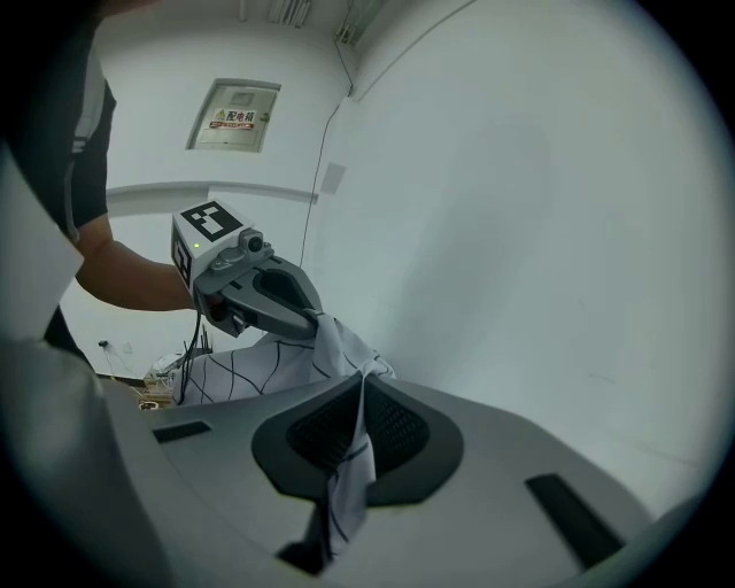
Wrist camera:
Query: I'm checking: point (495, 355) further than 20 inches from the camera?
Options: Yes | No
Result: No
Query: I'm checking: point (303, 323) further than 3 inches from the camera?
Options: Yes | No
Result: Yes
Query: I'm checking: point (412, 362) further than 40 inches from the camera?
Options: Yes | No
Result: No
